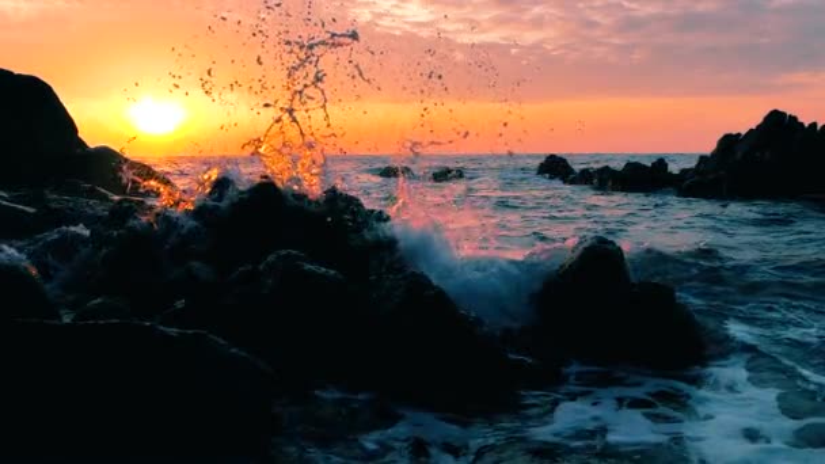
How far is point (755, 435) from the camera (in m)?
5.172
